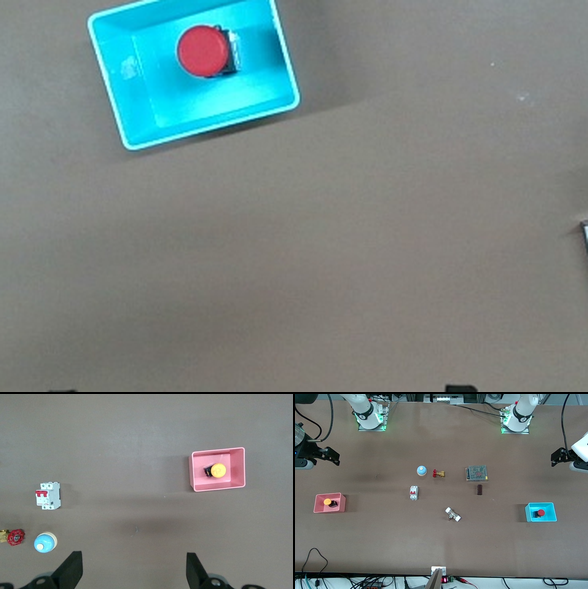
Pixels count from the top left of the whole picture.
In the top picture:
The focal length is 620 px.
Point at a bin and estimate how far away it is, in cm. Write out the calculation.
Pixel: (122, 83)
Edge pixels: (107, 86), (282, 36)
Span in the image = √((282 - 107)² + (86 - 36)²) = 182 px
True span ≈ 15.3 cm
Distance = focal length · true span / span in the image = 620 · 15.3 / 182 = 52.1 cm
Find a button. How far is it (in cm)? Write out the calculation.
Pixel: (204, 49)
Edge pixels: (177, 50), (233, 50)
Span in the image = 233 - 177 = 56 px
True span ≈ 4.2 cm
Distance = focal length · true span / span in the image = 620 · 4.2 / 56 = 46.5 cm
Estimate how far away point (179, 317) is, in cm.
57.9
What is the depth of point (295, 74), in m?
0.540
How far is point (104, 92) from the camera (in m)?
0.551
